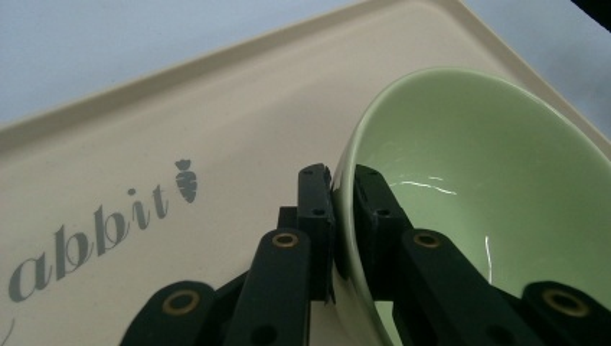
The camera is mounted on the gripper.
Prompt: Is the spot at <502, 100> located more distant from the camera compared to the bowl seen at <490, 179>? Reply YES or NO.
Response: NO.

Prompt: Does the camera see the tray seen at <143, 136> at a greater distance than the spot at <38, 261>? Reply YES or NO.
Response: YES.

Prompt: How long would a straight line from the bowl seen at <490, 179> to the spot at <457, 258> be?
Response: About 91 millimetres.

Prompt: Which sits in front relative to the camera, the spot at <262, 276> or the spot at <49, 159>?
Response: The spot at <262, 276>.

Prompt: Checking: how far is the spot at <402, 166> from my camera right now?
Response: About 147 millimetres.

